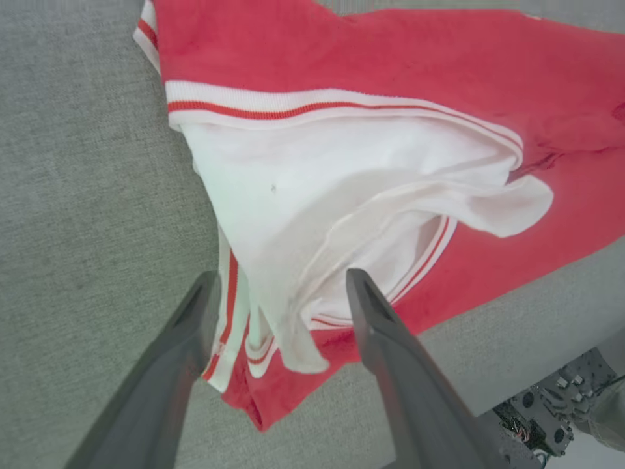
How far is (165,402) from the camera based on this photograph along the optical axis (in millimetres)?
62

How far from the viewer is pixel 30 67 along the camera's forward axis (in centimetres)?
12.5

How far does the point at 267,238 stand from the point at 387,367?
0.089 metres

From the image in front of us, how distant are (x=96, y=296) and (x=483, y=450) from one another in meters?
0.158

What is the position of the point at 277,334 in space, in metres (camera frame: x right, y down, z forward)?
(-0.017, 0.047, 0.150)

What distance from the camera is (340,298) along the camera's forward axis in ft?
0.516

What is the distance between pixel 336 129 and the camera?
0.532 ft

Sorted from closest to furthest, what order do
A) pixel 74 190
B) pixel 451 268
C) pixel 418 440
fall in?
1. pixel 418 440
2. pixel 74 190
3. pixel 451 268

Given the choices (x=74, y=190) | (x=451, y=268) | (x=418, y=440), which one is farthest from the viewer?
(x=451, y=268)

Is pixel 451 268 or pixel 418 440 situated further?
pixel 451 268

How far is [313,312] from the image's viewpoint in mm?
158

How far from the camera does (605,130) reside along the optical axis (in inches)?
9.23

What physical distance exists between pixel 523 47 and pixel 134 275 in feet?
0.894

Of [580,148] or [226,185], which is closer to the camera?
[226,185]

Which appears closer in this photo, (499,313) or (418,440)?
(418,440)

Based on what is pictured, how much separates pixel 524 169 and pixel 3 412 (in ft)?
1.045

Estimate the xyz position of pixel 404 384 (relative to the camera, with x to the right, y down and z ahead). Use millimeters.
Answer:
(19, 32, 70)

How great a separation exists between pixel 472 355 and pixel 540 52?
0.701 ft

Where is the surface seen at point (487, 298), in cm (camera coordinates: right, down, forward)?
(12.1, 4.5, 23.3)

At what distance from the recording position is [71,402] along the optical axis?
143 millimetres

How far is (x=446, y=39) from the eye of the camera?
0.187m

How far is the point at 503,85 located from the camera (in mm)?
208

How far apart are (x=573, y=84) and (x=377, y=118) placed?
167mm
